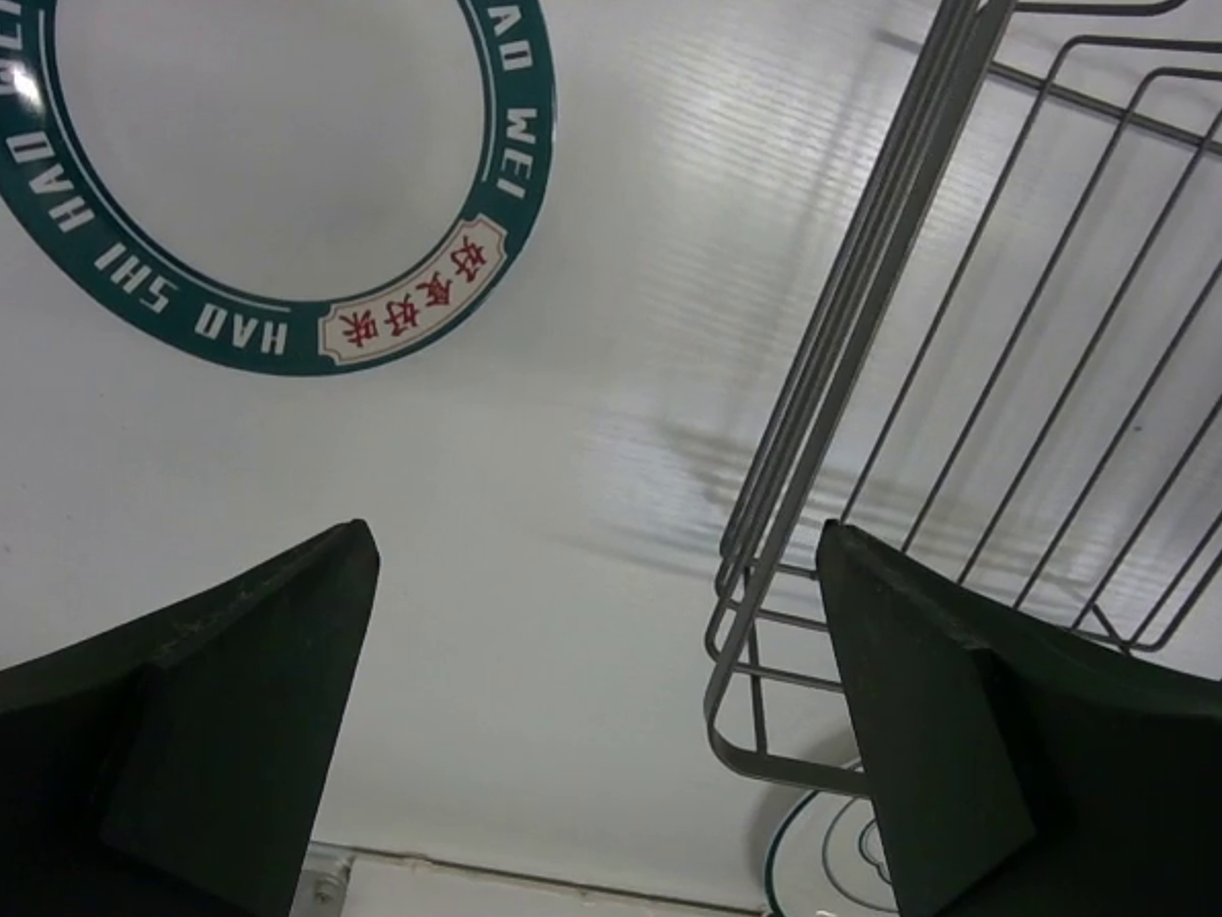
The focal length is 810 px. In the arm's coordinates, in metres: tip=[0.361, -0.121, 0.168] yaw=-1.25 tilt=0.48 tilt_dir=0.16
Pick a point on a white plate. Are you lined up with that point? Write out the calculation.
White plate: pixel (829, 876)
Where the gripper would land: (572, 319)
Error right in the image ≈ 0.130 m
Error up in the image ≈ -0.321 m
Image right, in the arm's axes = (cos(yaw), sin(yaw)) = (cos(-1.25), sin(-1.25)) = (0.315, -0.949)
Image up, in the arm's axes = (-sin(yaw), cos(yaw)) = (0.949, 0.315)
Move = error right × image right + error up × image up = 0.130 × (0.315, -0.949) + (-0.321) × (0.949, 0.315) = (-0.264, -0.224) m
New position = tip + move = (0.361, -0.121) + (-0.264, -0.224) = (0.097, -0.345) m
Length of the move = √((-0.264)² + (-0.224)²) = 0.346 m
Lined up (within 0.02 m)? 0.346 ≥ 0.02, so no
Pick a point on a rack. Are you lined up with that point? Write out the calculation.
Rack: pixel (1069, 474)
Where the gripper would land: (572, 319)
Error right in the image ≈ 0.204 m
Error up in the image ≈ -0.071 m
Image right, in the arm's axes = (cos(yaw), sin(yaw)) = (cos(-1.25), sin(-1.25)) = (0.315, -0.949)
Image up, in the arm's axes = (-sin(yaw), cos(yaw)) = (0.949, 0.315)
Move = error right × image right + error up × image up = 0.204 × (0.315, -0.949) + (-0.071) × (0.949, 0.315) = (-0.003, -0.216) m
New position = tip + move = (0.361, -0.121) + (-0.003, -0.216) = (0.358, -0.337) m
Length of the move = √((-0.003)² + (-0.216)²) = 0.216 m
Lined up (within 0.02 m)? 0.216 ≥ 0.02, so no
